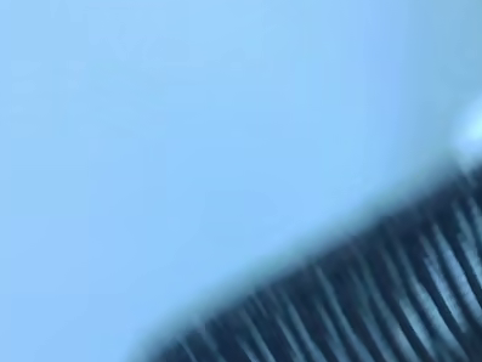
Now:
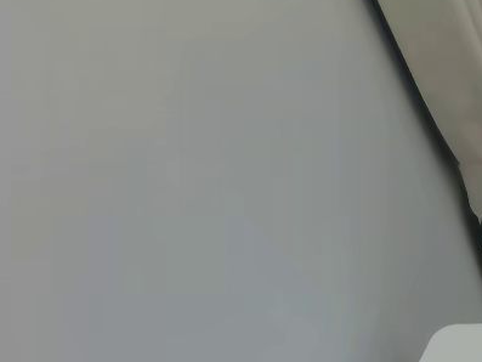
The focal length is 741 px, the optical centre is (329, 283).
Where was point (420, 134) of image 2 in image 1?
out of view
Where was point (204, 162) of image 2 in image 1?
out of view
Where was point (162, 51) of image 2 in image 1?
out of view
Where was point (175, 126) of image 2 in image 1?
out of view
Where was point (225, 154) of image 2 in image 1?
out of view
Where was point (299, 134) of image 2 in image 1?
out of view
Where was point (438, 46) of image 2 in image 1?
out of view
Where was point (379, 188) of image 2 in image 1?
out of view
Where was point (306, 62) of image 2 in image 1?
out of view
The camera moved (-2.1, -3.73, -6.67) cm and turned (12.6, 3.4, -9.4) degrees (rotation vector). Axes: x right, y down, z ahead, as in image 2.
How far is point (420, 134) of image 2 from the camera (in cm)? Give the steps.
Same point in image 1: out of view, so can't triangulate
Estimated depth ≈ 102.2 cm
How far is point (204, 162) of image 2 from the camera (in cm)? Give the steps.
Same point in image 1: out of view, so can't triangulate
Estimated depth ≈ 67.5 cm
